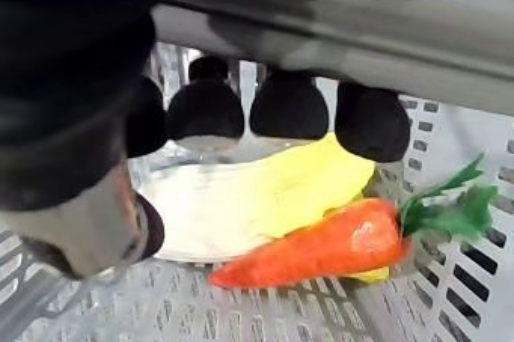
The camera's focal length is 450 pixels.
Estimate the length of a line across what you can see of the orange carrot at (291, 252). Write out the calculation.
Real size ≈ 13.8 cm
Endpoints: (216, 270), (398, 227)
Size in the image = √((398 - 216)² + (270 - 227)²) = 187 px
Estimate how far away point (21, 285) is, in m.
0.281
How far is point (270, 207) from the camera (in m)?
0.348
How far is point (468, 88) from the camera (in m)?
0.084
